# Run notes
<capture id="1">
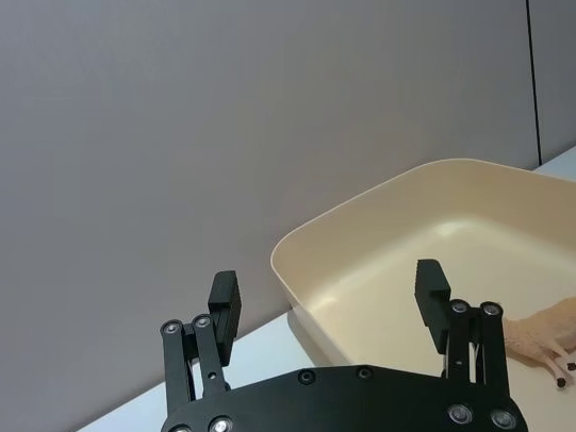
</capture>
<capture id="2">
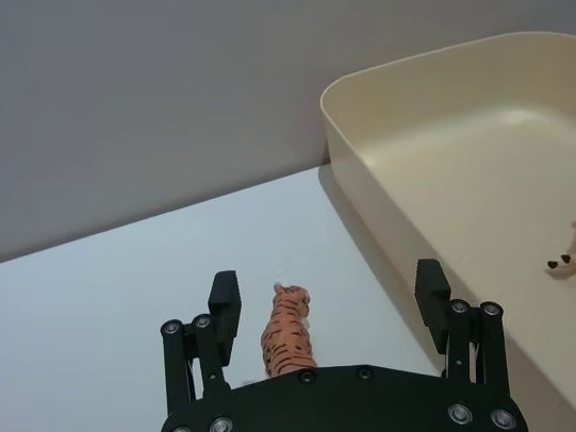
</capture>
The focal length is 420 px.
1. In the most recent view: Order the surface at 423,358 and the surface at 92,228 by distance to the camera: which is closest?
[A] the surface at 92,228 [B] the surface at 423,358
B
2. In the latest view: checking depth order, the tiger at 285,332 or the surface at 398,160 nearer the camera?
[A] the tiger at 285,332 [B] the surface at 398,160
A
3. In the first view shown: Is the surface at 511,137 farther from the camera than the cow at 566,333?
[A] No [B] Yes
B
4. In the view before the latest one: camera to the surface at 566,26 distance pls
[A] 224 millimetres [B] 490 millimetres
B
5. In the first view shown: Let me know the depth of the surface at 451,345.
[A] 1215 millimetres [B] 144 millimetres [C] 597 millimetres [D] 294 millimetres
B
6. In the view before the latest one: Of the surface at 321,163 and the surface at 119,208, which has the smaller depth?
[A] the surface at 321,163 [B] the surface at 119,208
B
